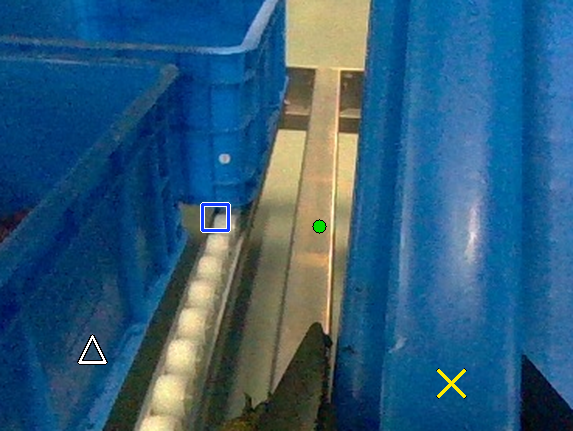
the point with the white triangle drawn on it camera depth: 42.1 cm.
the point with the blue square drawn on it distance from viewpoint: 65.8 cm.
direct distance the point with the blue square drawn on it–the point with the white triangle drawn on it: 25.7 cm.
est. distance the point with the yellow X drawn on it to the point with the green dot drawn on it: 54.0 cm.
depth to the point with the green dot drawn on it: 60.8 cm.
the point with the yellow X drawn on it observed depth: 6.8 cm.
